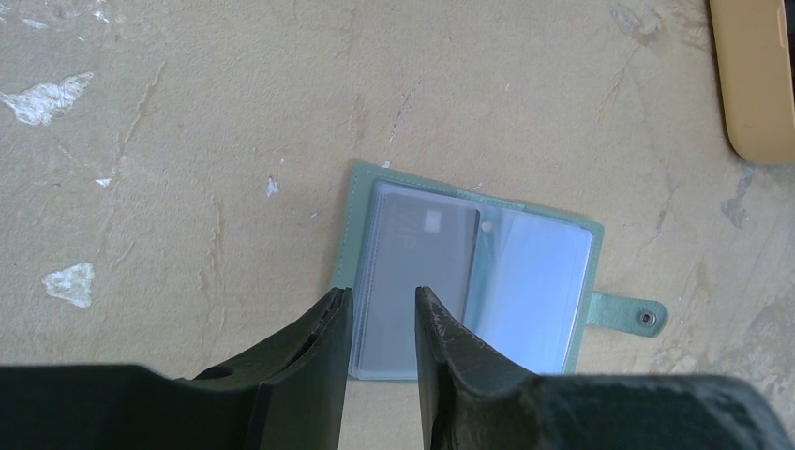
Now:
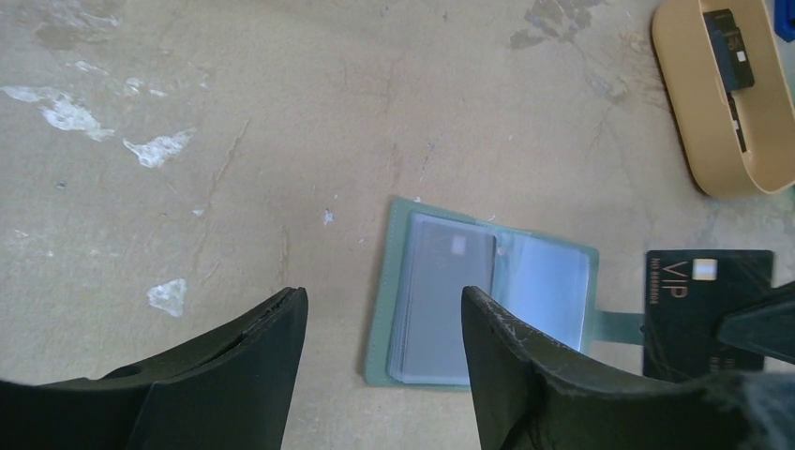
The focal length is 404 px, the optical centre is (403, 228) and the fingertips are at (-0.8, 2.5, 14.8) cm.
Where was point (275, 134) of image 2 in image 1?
[201, 82]
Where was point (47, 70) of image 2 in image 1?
out of view
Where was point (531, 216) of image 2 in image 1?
[526, 183]
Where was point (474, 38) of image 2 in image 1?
out of view
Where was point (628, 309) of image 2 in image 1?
[631, 291]
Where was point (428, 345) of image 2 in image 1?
[389, 338]
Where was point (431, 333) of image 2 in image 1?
[393, 324]
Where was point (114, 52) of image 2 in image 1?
out of view
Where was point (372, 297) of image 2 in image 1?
[325, 281]
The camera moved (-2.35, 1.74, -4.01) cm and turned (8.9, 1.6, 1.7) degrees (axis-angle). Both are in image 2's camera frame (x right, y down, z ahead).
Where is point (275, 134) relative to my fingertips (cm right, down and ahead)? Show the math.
In image 1: (201, 82)
Lens distortion: small
Without the rotation = (201, 82) rotated by (-8.9, -1.6, -1.7) degrees = (192, 154)
Disparity in x = 192 - 275 = -83 px
Pixels from centre = 192 - 403 = -211 px
Depth = (focal length * move right - pixels from centre * move ahead) / disparity = (404 * (-2.35) - (-211) * (-4.01)) / (-83) = (-949.4 - 846.11) / (-83) = -1795.51 / (-83) = 21.6 cm
Right of the camera = (x - centre x) * depth / focal length = (275 - 403) * 21.6 / 404 = -6.8 cm
Down from the camera = (y - centre y) * depth / focal length = (134 - 228) * 21.6 / 404 = -5.0 cm
From the fingertips = (right, down, depth) - fingertips = (-6.8, -5.0, 21.6) - (-0.8, 2.5, 14.8) = (-6.0, -7.5, 6.8) cm
Between the fingers? no
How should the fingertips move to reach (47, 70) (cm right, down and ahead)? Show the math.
In image 1: out of view, so can't triangulate
Depth ~ 17.6 cm
Right of the camera ~ -15.7 cm
Down from the camera ~ -7.0 cm
From the fingertips = (right, down, depth) - fingertips = (-15.7, -7.0, 17.6) - (-0.8, 2.5, 14.8) = (-14.9, -9.5, 2.8) cm
Between the fingers? no
